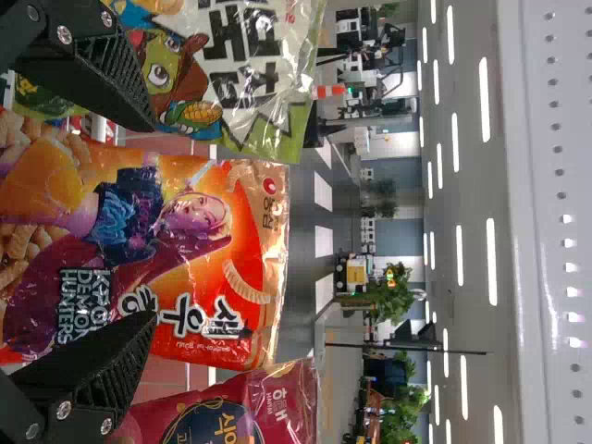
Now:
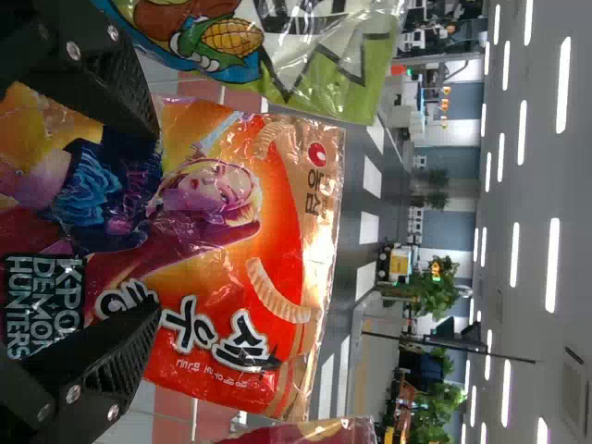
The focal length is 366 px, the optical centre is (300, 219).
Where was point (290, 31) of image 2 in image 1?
[240, 107]
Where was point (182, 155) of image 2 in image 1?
[177, 188]
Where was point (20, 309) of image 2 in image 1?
[68, 306]
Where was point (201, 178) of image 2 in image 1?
[191, 206]
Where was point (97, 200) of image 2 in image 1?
[120, 225]
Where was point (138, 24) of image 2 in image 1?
hidden
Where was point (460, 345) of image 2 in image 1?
[418, 346]
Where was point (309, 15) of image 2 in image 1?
[251, 96]
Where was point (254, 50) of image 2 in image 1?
[217, 120]
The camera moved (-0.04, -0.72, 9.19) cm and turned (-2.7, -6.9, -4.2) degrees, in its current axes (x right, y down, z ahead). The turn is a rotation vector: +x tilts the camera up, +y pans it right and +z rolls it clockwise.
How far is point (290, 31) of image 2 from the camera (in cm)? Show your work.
In image 1: (240, 107)
Lens distortion: small
With the camera's turn undone = (240, 107) rotated by (2.7, 6.9, 4.2) degrees = (293, 87)
Disparity in y = 87 - 31 = 56 px
Pixels from centre = 87 - 219 = -132 px
Depth = (focal length * move down - pixels from centre * move ahead) / disparity = (366 * (-0.72) - (-132) * 9.19) / 56 = (-263.52 - (-1213.08)) / 56 = 949.56 / 56 = 17.0 cm
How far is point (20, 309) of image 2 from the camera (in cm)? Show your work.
In image 1: (68, 306)
Lens distortion: small
With the camera's turn undone = (68, 306) rotated by (2.7, 6.9, 4.2) degrees = (123, 269)
Disparity in x = 123 - 20 = 103 px
Pixels from centre = 123 - 300 = -177 px
Depth = (focal length * move right - pixels from centre * move ahead) / disparity = (366 * (-0.04) - (-177) * 9.19) / 103 = (-14.64 - (-1626.63)) / 103 = 1611.99 / 103 = 15.7 cm
